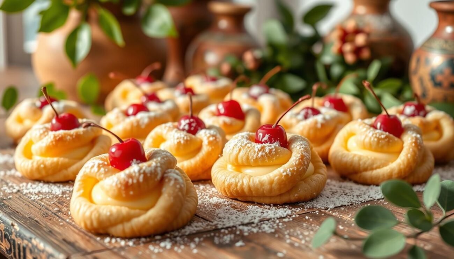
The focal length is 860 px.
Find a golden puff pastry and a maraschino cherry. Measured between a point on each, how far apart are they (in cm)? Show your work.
Golden puff pastry: at (133, 196), depth ~ 52.3 cm
Maraschino cherry: at (123, 150), depth ~ 53.5 cm
Gap in the image plane ~ 2.9 cm
Depth gap = 53.5 - 52.3 = 1.2 cm
Distance = sqrt(gap in the image plane**2 + depth gap**2) = sqrt(2.9**2 + 1.2**2) = 3.1 cm
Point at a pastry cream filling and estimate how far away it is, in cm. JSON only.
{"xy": [127, 202], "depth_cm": 52.5}
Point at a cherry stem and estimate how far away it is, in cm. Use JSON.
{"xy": [97, 126], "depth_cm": 56.5}
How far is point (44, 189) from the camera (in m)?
0.615
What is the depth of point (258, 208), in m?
0.566
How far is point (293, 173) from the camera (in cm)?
56.6
